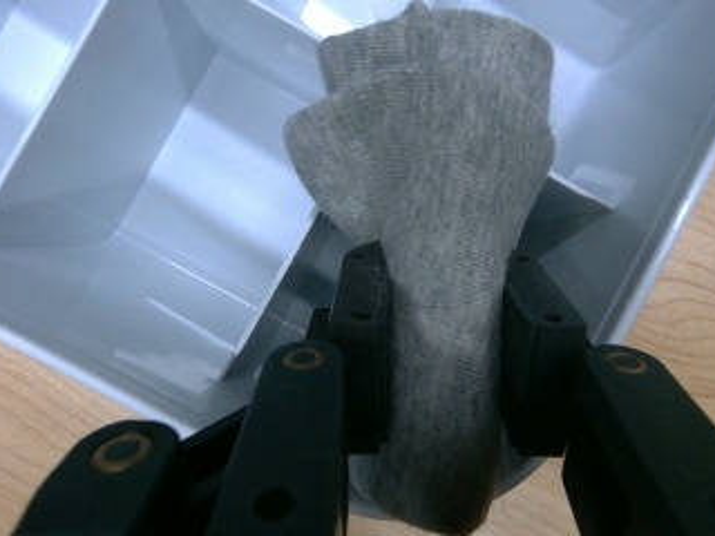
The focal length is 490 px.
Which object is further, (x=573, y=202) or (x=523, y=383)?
(x=573, y=202)

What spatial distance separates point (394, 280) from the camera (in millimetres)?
85

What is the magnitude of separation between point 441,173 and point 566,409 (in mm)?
42

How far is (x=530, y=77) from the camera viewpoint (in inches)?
3.30

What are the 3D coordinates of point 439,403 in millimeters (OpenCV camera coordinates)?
(13, 21, 76)

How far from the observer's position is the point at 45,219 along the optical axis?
0.13 m

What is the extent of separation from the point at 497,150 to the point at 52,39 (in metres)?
0.15

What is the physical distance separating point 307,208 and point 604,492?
0.12 metres

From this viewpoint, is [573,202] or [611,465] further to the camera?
[573,202]

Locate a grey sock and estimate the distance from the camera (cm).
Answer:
[436, 224], 8.1 cm

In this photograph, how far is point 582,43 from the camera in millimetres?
159

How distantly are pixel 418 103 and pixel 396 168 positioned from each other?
12 mm

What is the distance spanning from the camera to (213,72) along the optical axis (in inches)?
6.34

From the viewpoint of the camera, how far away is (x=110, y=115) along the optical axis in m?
0.13

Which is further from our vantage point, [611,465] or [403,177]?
[403,177]

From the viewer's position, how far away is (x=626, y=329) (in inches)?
3.31

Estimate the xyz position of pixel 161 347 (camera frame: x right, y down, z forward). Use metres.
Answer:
(-0.044, 0.018, 0.113)

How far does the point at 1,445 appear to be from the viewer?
168 millimetres
